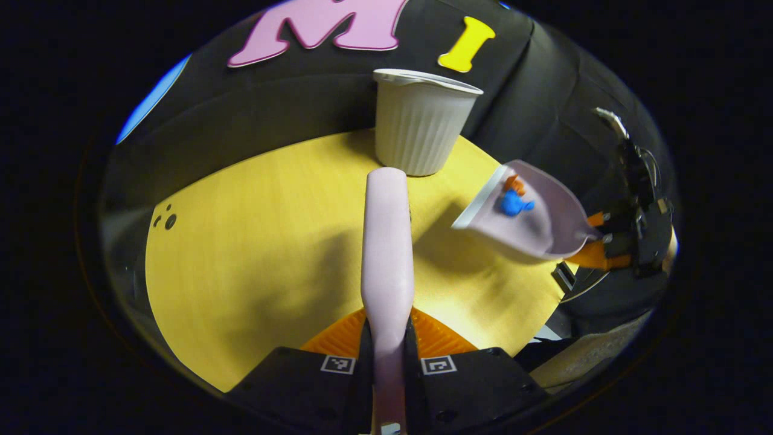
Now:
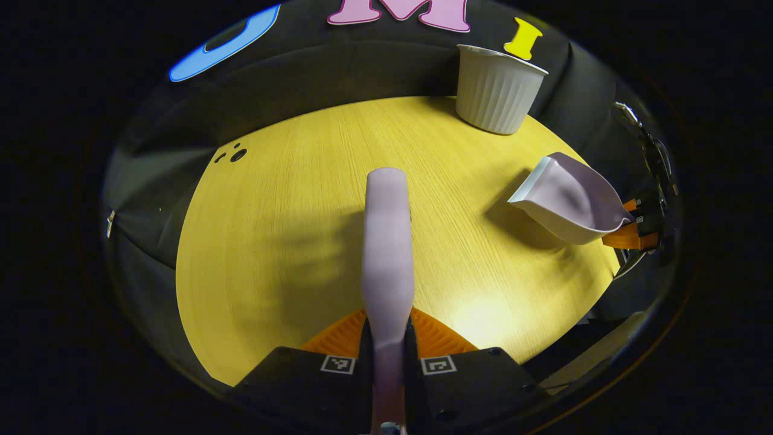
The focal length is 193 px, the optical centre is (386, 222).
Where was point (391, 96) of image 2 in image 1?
[305, 140]
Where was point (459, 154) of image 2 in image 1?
hidden
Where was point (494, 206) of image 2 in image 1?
hidden
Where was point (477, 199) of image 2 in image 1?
hidden
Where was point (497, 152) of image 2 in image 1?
[414, 200]
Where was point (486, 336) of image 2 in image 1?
hidden
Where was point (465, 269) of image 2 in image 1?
hidden
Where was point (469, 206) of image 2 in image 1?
hidden
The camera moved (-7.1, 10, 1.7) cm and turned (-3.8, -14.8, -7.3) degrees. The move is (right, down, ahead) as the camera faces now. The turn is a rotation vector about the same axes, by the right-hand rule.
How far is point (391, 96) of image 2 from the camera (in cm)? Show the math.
In image 1: (305, 140)
Lens distortion: too large to triangulate
Estimated depth ≈ 42.9 cm
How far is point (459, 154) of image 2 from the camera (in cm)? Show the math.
In image 1: hidden, so can't triangulate
Estimated depth ≈ 30.7 cm
